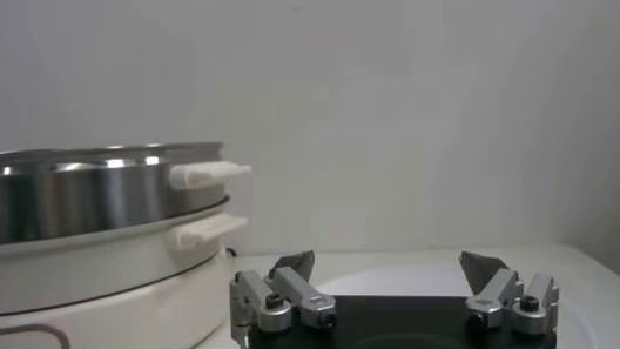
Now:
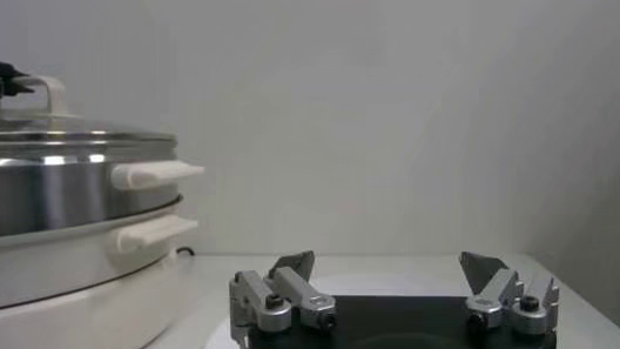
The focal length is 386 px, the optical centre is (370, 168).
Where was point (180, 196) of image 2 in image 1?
[227, 196]
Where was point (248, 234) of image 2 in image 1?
[285, 233]
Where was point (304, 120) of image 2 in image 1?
[336, 118]
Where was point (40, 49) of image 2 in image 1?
[84, 64]
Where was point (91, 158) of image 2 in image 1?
[147, 160]
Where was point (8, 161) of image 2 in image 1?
[77, 165]
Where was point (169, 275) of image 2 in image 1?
[220, 273]
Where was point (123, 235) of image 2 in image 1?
[183, 232]
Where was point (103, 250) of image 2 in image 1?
[164, 247]
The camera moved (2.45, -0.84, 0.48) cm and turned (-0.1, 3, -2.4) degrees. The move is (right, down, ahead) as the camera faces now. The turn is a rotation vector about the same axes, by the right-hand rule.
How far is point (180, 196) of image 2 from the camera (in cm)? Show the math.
Match in image 1: (227, 196)
Lens distortion: small
With the camera's turn undone = (227, 196) rotated by (0.1, -3, 2.4) degrees = (202, 189)
Parallax in x = 202 - 180 = 22 px
Pixels from centre = 202 - 370 = -168 px
Depth = (focal length · move right - pixels from centre · move ahead) / parallax = (386 · 2.45 - (-168) · 0.48) / 22 = (945.7 - (-80.64)) / 22 = 1026.34 / 22 = 46.7 cm
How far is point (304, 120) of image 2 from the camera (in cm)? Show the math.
Match in image 1: (336, 118)
Lens distortion: small
With the camera's turn undone = (336, 118) rotated by (0.1, -3, 2.4) degrees = (318, 115)
Parallax in x = 318 - 304 = 14 px
Pixels from centre = 318 - 370 = -52 px
Depth = (focal length · move right - pixels from centre · move ahead) / parallax = (386 · 2.45 - (-52) · 0.48) / 14 = (945.7 - (-24.96)) / 14 = 970.66 / 14 = 69.3 cm
